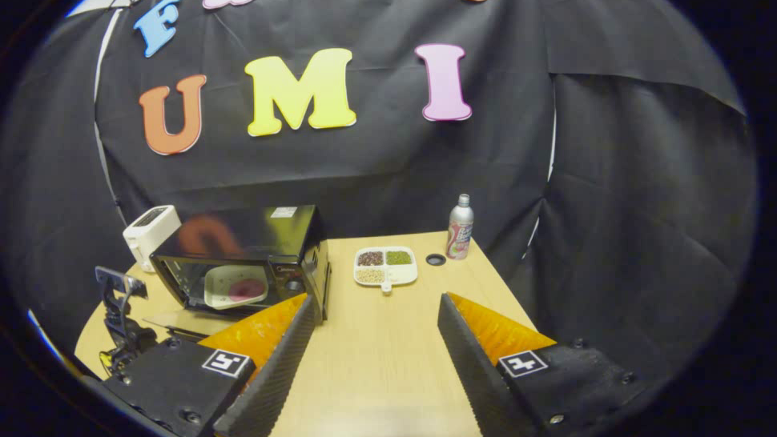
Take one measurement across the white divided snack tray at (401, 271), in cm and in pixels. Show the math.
Actual size ≈ 15.7 cm
Opposite edges: (354, 266), (416, 266)
Size in the image = 416 − 354 = 62 px
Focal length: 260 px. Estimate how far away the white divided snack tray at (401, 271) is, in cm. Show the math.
Distance = focal length × actual size / size in the image = 260 × 15.7 / 62 = 65.8 cm
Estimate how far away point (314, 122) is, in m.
0.744
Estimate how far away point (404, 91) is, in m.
0.719
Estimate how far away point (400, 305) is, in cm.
50.9
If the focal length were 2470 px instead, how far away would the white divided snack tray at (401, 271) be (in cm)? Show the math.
Distance = focal length × actual size / size in the image = 2470 × 15.7 / 62 = 625.5 cm
